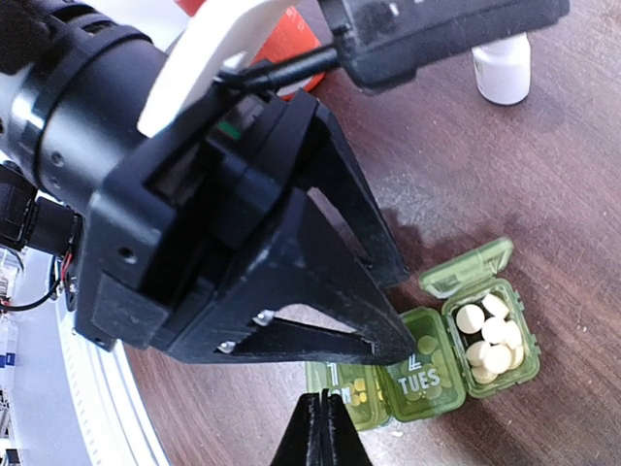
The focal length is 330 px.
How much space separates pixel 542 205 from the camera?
125 mm

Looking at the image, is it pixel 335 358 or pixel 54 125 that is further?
pixel 335 358

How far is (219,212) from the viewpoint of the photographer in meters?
0.066

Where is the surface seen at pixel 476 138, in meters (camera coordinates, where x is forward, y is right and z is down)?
(0.150, 0.082, -0.047)

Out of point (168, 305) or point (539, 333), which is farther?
point (539, 333)

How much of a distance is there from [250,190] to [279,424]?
0.140 meters

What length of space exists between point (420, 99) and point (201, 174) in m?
0.153

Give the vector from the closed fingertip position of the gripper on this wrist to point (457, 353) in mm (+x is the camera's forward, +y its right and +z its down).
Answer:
(17, 51, -9)

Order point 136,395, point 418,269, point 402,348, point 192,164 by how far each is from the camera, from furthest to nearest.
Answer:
point 136,395 → point 418,269 → point 402,348 → point 192,164

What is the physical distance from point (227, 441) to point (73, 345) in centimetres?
24.0

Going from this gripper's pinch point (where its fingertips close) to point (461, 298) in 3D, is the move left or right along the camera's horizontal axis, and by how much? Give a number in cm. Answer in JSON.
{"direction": "right", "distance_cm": 5.3}

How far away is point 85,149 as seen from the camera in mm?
64

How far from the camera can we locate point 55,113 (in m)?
0.060

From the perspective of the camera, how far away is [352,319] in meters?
0.086

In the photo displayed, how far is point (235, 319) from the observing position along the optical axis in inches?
3.00

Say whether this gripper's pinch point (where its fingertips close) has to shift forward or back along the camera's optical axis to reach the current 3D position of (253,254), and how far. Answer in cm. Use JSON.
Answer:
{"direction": "back", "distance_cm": 2.8}

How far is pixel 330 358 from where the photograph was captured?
106mm

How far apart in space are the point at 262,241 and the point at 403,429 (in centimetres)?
11.7

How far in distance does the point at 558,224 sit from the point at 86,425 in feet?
1.320

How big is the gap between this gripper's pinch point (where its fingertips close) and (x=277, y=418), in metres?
0.079

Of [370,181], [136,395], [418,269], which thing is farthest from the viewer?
[136,395]

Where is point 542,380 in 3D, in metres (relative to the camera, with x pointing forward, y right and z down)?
(0.104, 0.094, 0.062)

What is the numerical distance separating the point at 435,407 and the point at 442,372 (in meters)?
0.013

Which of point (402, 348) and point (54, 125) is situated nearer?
point (54, 125)

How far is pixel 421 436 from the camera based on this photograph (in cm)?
12.0

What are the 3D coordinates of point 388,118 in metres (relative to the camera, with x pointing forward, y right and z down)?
(0.179, 0.042, -0.064)

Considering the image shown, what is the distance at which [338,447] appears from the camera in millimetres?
63
